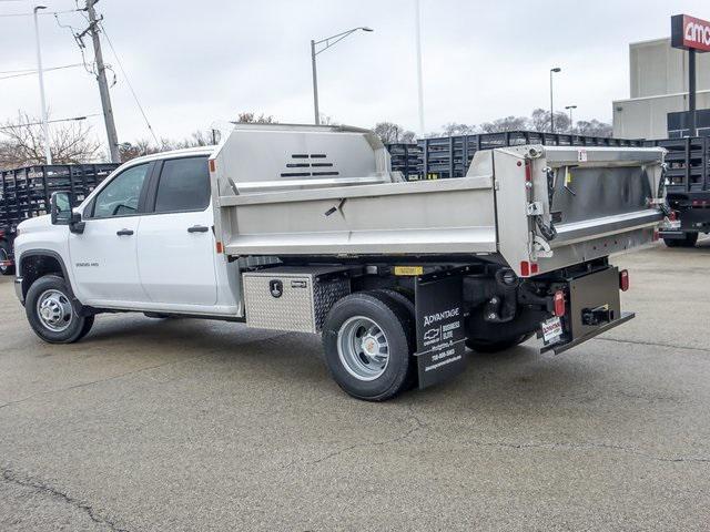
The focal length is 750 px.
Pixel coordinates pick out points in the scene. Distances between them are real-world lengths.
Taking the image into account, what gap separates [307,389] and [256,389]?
46cm

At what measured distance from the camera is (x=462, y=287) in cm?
595

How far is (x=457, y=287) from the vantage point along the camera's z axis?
591 centimetres

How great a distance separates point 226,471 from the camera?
15.5ft

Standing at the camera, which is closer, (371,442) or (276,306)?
(371,442)

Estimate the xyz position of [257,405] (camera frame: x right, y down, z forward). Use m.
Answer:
(-0.79, 1.13, 6.12)

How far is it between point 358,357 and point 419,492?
2005mm

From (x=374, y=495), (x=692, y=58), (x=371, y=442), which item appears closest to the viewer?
(x=374, y=495)

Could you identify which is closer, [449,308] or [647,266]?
[449,308]

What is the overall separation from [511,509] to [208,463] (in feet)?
6.51

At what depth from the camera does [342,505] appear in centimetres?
414

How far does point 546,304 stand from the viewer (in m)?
5.61

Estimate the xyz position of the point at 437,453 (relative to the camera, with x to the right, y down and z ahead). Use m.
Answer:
(0.53, 1.22, 4.86)

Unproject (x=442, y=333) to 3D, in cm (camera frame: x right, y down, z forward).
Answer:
(67, 52, 580)

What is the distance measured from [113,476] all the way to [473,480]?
2.23 metres

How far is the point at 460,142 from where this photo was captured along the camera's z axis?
663 inches

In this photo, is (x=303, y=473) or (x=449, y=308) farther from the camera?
(x=449, y=308)

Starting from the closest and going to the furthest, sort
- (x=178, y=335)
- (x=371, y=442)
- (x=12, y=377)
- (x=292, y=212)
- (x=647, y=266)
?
(x=371, y=442), (x=292, y=212), (x=12, y=377), (x=178, y=335), (x=647, y=266)

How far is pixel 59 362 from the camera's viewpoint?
7.95 meters

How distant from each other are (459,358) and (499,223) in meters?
1.42

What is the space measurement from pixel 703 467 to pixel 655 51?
41460 mm

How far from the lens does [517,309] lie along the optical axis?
609 centimetres

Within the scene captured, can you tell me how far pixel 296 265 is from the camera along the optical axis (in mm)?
6777
